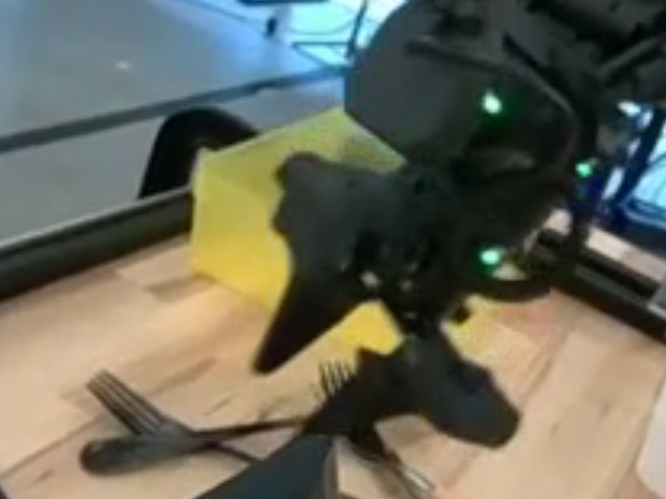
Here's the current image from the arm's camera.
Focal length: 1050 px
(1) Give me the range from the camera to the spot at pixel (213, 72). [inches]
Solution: 144.3in.
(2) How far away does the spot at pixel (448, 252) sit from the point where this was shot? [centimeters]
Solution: 46.0cm.
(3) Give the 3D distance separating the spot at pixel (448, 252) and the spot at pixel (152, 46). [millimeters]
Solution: 3377mm.
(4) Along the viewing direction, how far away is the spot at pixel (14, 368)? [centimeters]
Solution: 52.4cm.
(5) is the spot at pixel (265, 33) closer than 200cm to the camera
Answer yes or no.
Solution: No.
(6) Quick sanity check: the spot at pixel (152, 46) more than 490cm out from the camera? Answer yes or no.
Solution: No.
